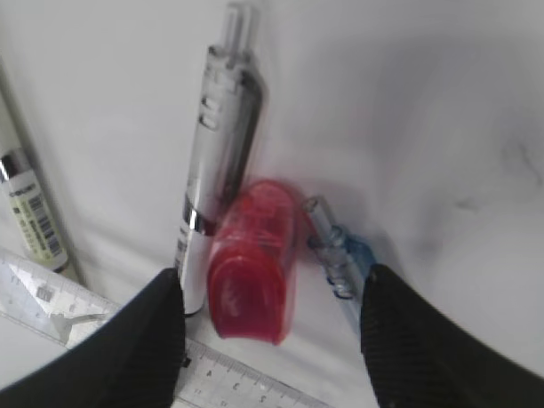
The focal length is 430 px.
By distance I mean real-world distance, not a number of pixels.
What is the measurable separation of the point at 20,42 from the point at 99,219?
0.184 feet

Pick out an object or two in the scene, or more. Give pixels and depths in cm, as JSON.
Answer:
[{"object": "red pencil sharpener", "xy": [252, 262], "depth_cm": 9.9}, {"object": "ruler", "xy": [210, 381], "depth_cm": 15.2}]

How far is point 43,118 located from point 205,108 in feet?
0.176

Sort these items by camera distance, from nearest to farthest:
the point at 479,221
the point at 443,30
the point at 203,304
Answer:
the point at 443,30 → the point at 479,221 → the point at 203,304

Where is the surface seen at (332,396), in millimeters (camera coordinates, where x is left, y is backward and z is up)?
(-22, -163, -70)

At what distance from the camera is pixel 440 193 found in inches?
4.66

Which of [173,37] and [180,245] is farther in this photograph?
[180,245]

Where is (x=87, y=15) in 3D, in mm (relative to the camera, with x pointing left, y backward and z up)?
(48, -112, 49)

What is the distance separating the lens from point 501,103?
0.345 feet

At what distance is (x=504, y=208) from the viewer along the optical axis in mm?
117

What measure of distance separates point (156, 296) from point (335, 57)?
0.071m

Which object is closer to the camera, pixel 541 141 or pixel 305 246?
pixel 541 141

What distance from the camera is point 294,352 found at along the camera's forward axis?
15.6cm

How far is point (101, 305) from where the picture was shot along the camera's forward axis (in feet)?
0.468

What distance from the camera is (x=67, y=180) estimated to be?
0.452ft

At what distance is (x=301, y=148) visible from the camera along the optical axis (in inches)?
4.69

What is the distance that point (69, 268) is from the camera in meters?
0.150

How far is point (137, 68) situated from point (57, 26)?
23 millimetres
